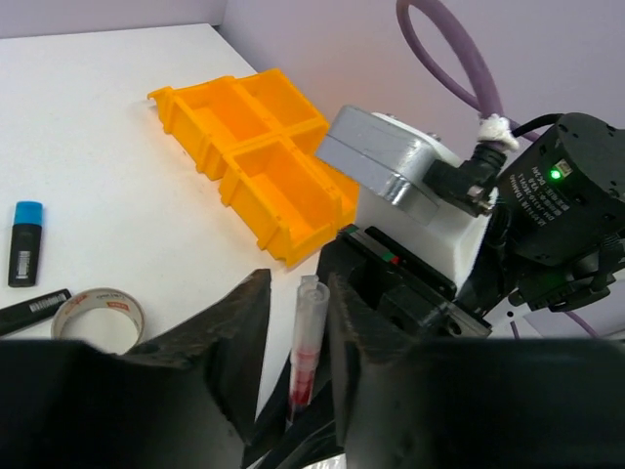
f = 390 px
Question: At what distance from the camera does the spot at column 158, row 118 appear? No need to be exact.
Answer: 0.63 metres

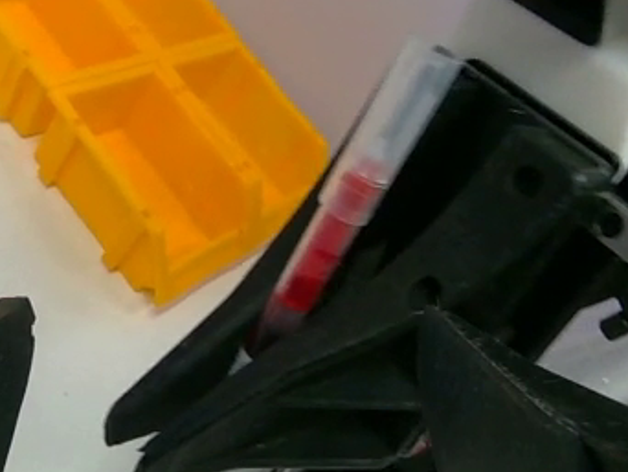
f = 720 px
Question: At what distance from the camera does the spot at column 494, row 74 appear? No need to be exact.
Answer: 0.19 metres

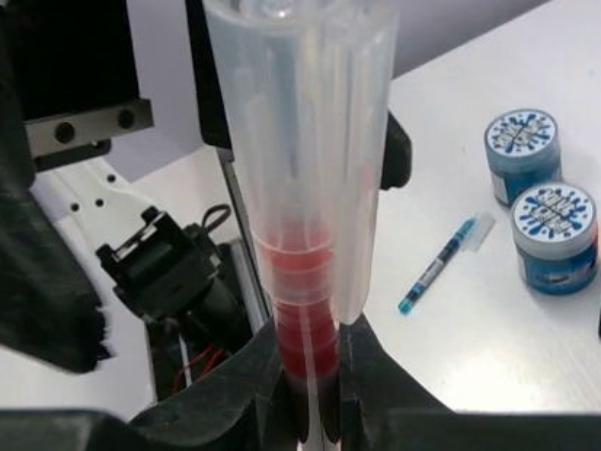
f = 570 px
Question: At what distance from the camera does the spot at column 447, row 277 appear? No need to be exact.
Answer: 0.51 metres

